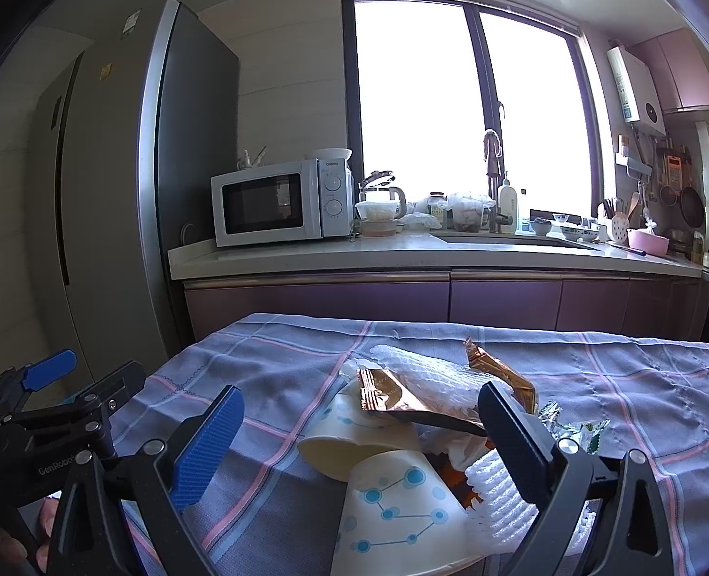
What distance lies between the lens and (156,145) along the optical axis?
1.962 feet

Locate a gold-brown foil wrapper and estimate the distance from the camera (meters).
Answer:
(395, 396), 0.178 meters

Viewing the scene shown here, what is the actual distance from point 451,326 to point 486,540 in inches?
12.87

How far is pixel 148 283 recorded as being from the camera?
61.7cm

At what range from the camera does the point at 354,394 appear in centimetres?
21.4

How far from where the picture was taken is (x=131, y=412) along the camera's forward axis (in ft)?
0.739

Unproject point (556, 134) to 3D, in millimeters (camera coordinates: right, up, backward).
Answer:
(1084, 861, -1122)

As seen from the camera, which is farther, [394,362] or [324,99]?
[324,99]

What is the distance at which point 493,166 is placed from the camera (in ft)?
2.787

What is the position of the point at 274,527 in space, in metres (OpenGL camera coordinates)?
(-0.054, -0.154, -0.134)

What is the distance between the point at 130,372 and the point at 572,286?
2.942ft

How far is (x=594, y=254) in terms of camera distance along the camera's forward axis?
0.629m

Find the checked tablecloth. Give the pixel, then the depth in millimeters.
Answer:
(287,358), 357 millimeters

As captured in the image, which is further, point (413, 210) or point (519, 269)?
point (413, 210)

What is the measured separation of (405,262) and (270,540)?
60.5cm

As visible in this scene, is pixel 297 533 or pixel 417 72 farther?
pixel 417 72

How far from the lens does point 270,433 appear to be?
0.742 feet

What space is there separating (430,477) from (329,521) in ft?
0.251

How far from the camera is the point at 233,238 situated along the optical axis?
877mm
